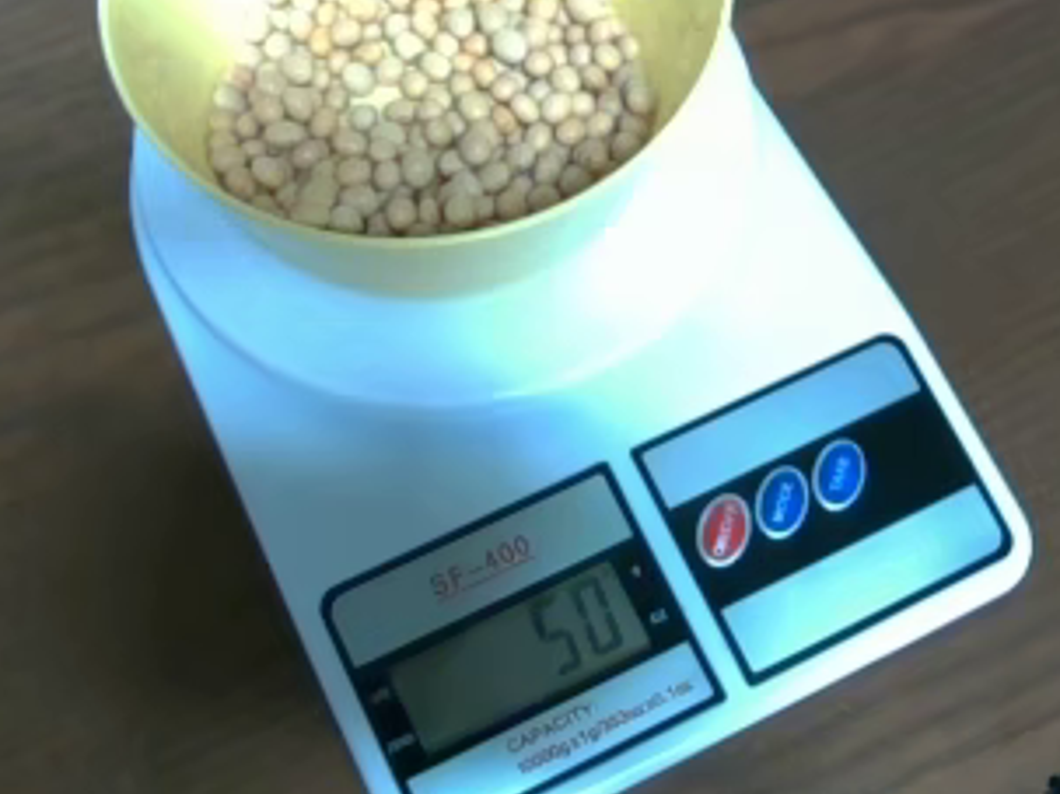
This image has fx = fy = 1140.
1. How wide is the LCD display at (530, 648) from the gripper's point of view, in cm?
2.0
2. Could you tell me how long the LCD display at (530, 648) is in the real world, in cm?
5.1
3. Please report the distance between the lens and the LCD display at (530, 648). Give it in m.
0.234
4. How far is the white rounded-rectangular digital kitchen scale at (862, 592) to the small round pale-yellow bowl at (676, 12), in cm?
12.7
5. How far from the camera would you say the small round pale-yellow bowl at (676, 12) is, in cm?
23.3
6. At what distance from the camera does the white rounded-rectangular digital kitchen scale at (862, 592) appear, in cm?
24.1
